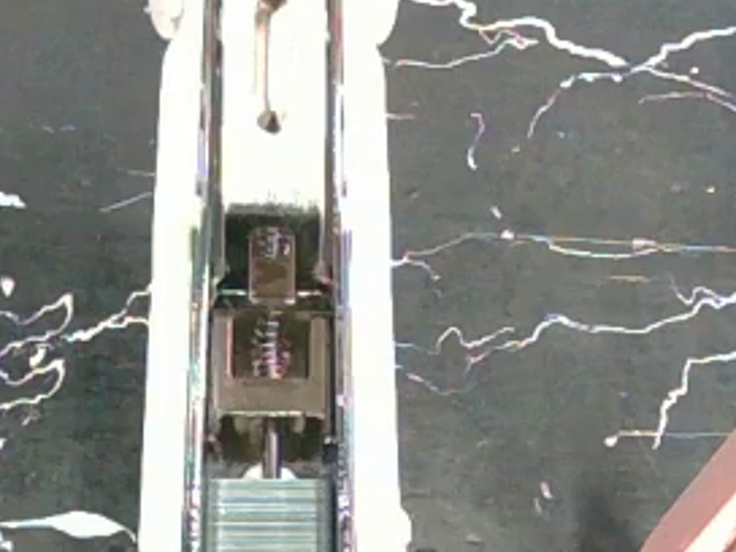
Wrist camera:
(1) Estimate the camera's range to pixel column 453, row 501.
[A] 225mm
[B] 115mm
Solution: [A] 225mm
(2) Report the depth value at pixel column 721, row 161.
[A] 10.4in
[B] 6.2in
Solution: [A] 10.4in
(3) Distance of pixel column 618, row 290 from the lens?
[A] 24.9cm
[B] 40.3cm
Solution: [A] 24.9cm
